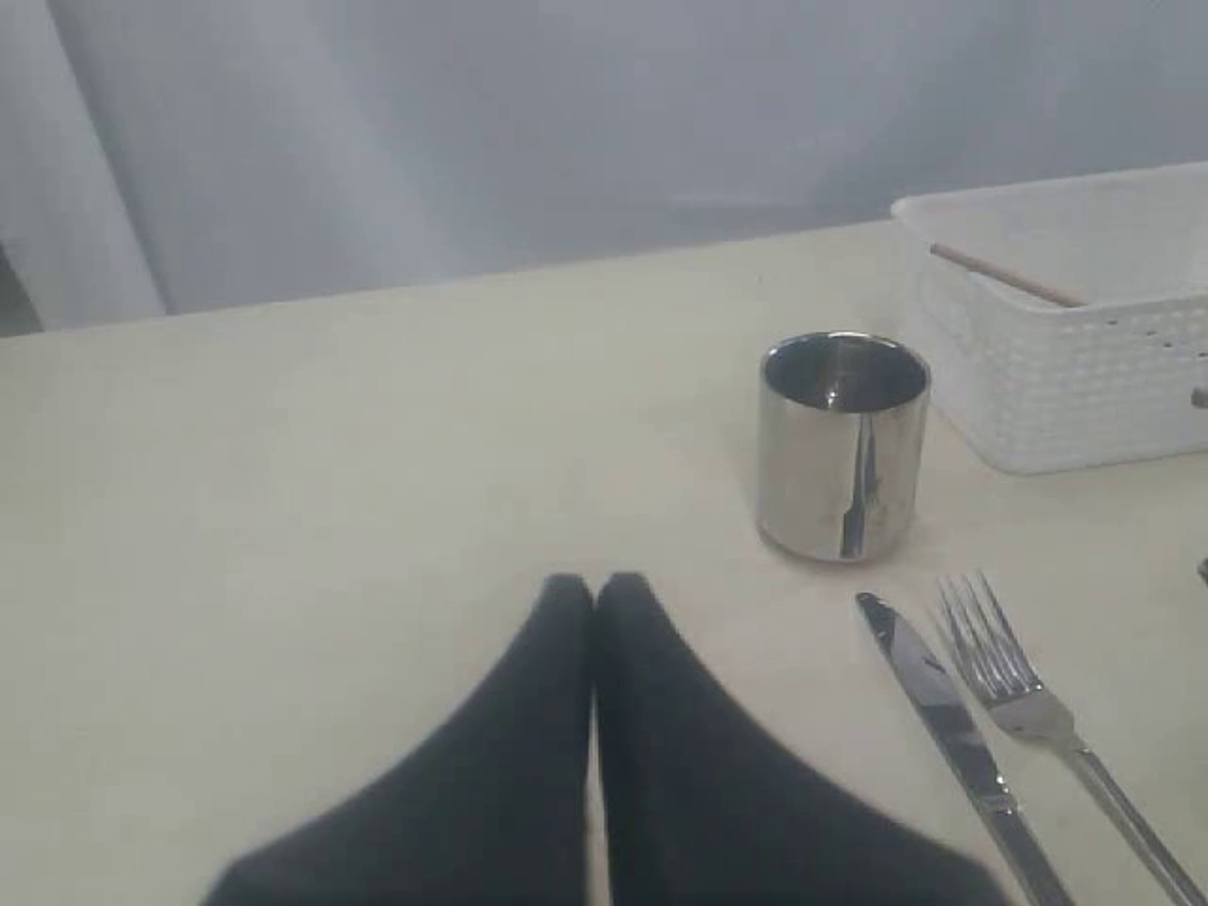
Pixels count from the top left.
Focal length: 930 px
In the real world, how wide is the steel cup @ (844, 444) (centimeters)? Close to 6.4 centimeters.
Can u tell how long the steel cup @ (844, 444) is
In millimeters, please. That's around 102 millimeters.
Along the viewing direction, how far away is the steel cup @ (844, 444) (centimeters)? I'd estimate 36.1 centimeters.
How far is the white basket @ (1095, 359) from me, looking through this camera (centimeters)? Roughly 39.6 centimeters.
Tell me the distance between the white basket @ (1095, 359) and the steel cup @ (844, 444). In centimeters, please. The distance is about 12.5 centimeters.
